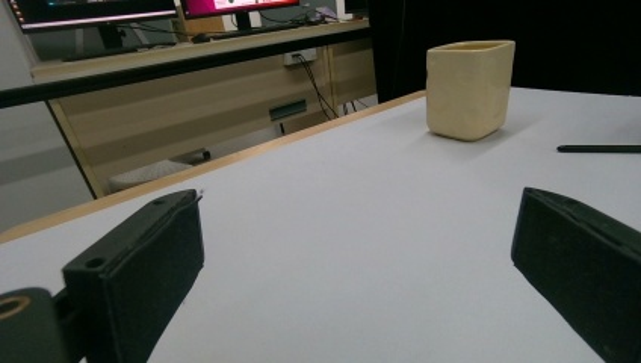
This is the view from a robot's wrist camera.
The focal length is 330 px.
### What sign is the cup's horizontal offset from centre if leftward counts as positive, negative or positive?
negative

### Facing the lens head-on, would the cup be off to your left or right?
left

